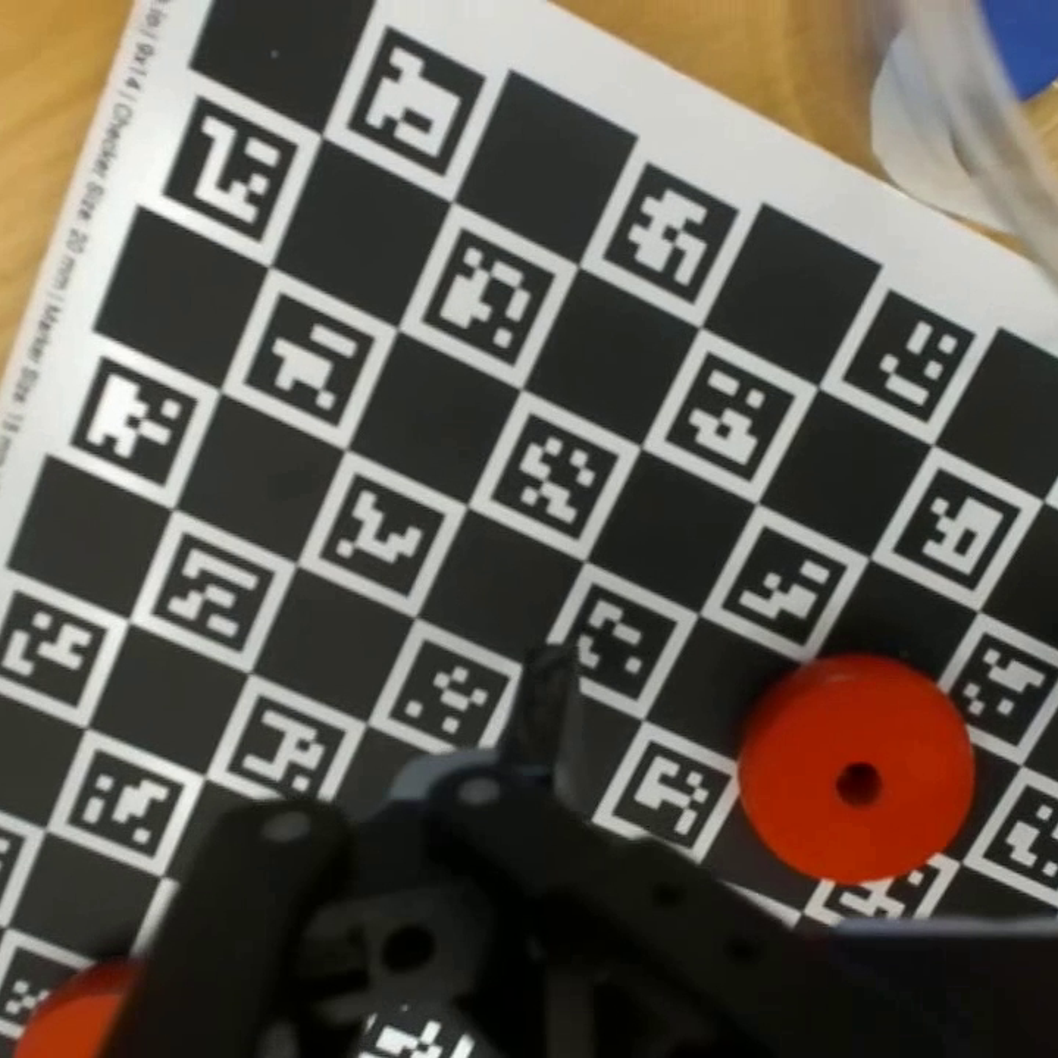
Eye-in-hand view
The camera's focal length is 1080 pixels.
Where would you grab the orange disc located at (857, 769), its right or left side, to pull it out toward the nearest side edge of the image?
right
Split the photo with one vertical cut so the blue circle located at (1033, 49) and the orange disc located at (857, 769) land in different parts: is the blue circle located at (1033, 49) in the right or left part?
right
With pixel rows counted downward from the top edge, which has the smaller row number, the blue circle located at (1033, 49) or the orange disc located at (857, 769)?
the blue circle
